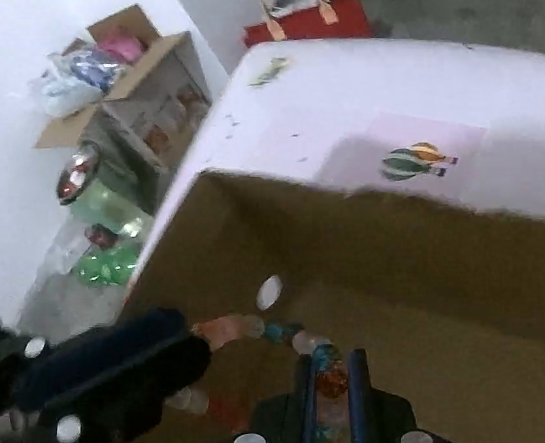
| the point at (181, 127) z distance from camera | 1290 millimeters |
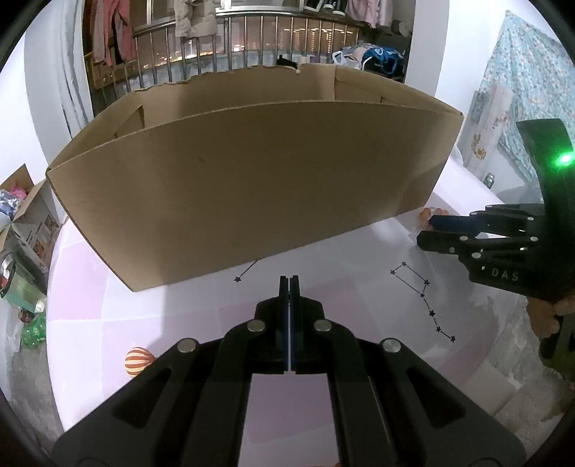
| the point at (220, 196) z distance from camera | 109 millimeters |
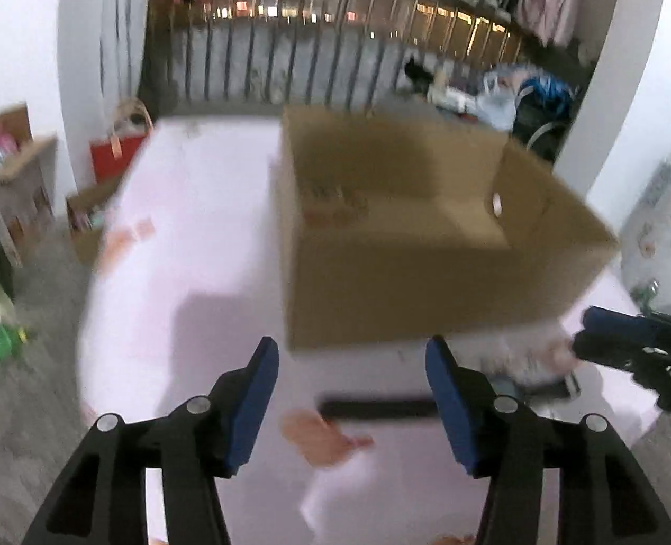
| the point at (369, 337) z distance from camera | 232 millimeters |
